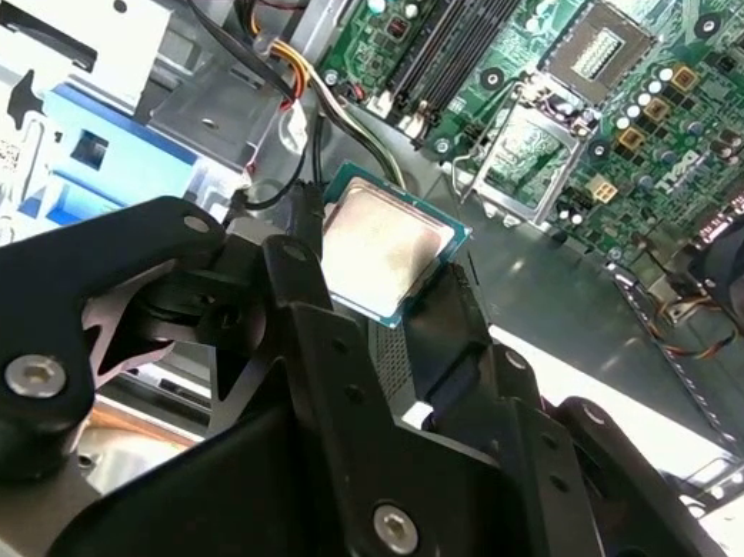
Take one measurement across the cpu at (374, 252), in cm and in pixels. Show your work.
Actual span ~ 3.5 cm
Opposite edges: (345, 304), (407, 194)
Span in the image = sqrt((407 - 345)**2 + (304 - 194)**2) = 126 px
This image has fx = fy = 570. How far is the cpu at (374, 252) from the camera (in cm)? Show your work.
Depth = focal length * actual span / span in the image = 570 * 3.5 / 126 = 15.8 cm
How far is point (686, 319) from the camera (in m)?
0.318
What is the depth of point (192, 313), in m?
0.106
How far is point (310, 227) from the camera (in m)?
0.129
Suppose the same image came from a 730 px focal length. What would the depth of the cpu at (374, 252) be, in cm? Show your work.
Depth = focal length * actual span / span in the image = 730 * 3.5 / 126 = 20.3 cm
